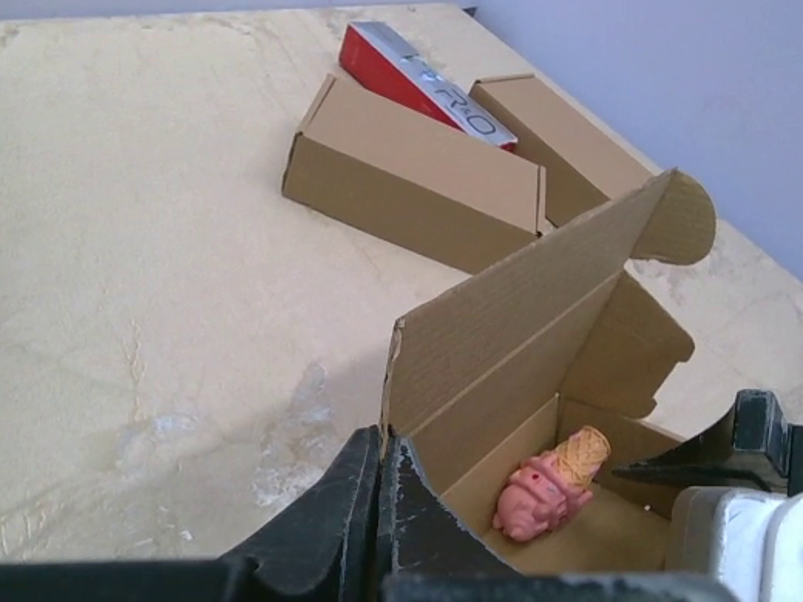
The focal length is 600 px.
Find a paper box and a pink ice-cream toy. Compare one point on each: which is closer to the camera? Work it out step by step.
Paper box: pixel (590, 172), depth ≈ 50.3 cm
Pink ice-cream toy: pixel (547, 493), depth ≈ 30.5 cm
Compare the depths: 30.5 < 50.3
Closer to the camera: pink ice-cream toy
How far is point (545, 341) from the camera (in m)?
0.244
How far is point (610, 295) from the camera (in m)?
0.290
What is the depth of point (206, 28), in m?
0.529
